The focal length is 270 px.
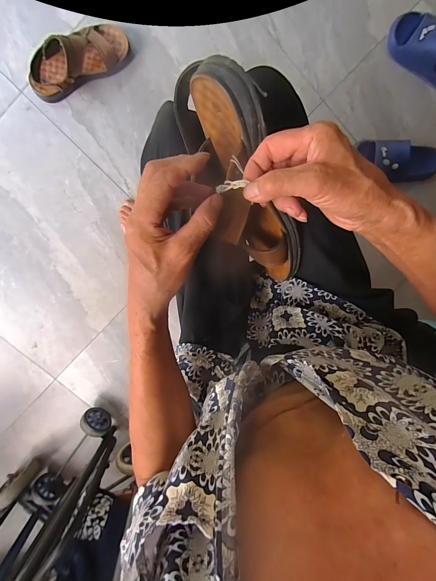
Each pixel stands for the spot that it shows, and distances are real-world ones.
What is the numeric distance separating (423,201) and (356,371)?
2.922ft

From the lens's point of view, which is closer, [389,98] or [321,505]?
[321,505]

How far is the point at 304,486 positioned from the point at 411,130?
1.054 m

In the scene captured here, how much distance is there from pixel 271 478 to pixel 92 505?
75.4cm

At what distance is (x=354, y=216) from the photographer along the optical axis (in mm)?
251

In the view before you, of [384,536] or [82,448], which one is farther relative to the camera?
[82,448]

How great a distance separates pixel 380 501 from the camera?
0.573 feet

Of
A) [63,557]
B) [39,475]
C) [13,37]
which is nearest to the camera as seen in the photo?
[63,557]

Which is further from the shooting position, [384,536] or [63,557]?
[63,557]

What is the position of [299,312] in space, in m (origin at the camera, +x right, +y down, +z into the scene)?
(0.122, 0.033, 0.402)

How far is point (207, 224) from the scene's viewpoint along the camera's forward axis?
266mm

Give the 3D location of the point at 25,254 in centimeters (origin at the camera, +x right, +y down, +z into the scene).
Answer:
(-60.7, -11.3, 85.4)

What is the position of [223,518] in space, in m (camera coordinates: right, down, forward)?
(0.004, 0.156, 0.185)

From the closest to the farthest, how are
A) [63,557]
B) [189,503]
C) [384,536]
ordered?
[384,536] < [189,503] < [63,557]

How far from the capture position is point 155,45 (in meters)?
0.751

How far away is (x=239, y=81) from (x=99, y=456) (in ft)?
3.154

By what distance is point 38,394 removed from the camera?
2.984ft

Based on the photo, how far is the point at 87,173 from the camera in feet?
2.636

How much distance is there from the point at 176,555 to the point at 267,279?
0.363 meters

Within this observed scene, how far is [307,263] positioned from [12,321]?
0.934m

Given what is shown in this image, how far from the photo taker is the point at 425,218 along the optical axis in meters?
0.249

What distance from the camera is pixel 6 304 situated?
85.9 centimetres

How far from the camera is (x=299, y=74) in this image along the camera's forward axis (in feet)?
2.621
